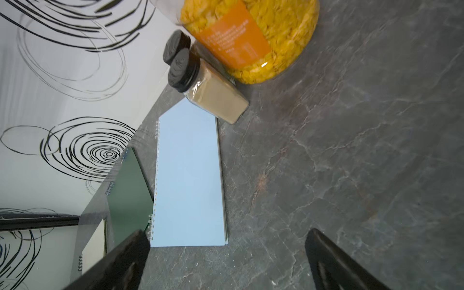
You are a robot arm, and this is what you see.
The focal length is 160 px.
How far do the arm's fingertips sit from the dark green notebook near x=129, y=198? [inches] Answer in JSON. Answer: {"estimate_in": 16.8}
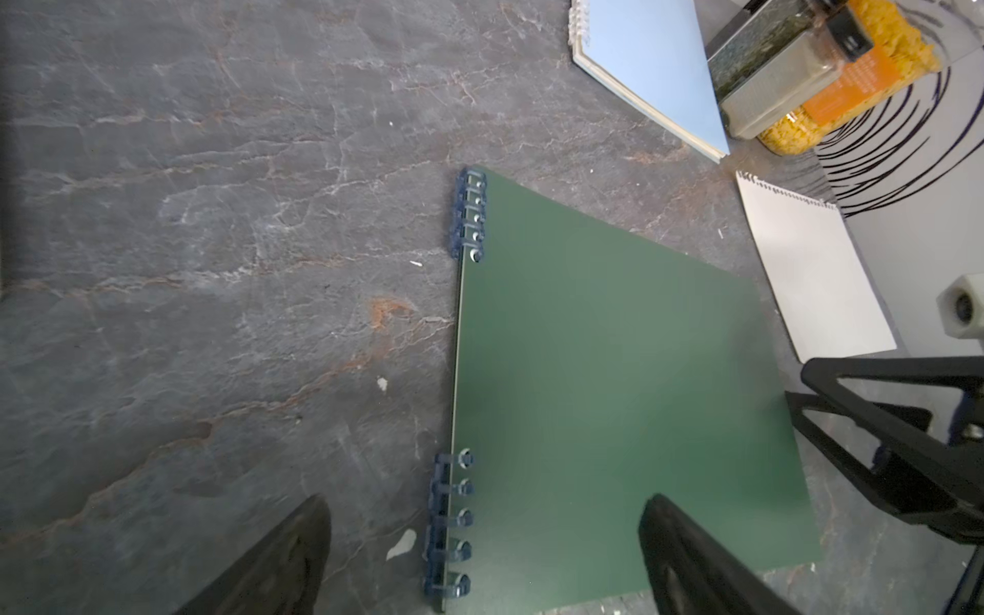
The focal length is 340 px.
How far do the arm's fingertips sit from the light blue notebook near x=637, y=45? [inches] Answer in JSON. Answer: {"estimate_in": 15.0}
